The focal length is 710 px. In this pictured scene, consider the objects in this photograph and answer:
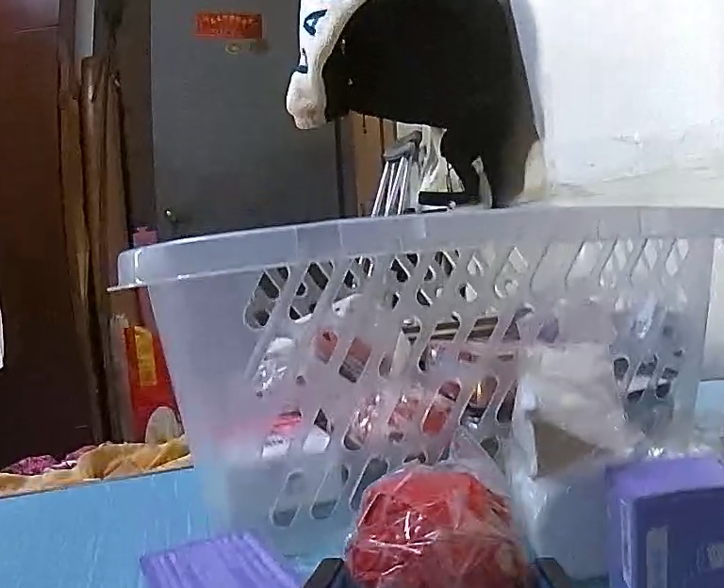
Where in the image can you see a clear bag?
(438, 563)

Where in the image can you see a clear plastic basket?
(429, 247)

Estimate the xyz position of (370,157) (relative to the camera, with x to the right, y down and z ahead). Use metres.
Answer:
(0.025, -0.540, 2.759)

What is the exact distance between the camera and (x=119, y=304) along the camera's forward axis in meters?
2.62

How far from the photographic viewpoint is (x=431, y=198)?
162.4 cm

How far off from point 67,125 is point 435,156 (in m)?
1.48

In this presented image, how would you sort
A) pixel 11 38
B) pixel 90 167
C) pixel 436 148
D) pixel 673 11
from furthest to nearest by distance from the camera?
1. pixel 90 167
2. pixel 11 38
3. pixel 436 148
4. pixel 673 11

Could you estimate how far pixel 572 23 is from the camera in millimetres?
1278

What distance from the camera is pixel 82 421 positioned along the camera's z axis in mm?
2309

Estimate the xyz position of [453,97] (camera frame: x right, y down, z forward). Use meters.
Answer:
(0.184, -0.419, 1.441)

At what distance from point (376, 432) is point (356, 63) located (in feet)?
4.10

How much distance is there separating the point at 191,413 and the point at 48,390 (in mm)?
2262

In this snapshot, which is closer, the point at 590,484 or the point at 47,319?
the point at 590,484

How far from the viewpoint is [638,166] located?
1.14m

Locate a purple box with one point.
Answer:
[683, 539]

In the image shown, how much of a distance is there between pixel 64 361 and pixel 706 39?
2138 mm

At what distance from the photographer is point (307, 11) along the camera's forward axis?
1371 mm

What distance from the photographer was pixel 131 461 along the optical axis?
4.107ft

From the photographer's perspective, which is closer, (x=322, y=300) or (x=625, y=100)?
(x=322, y=300)

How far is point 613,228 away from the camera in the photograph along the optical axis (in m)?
0.28
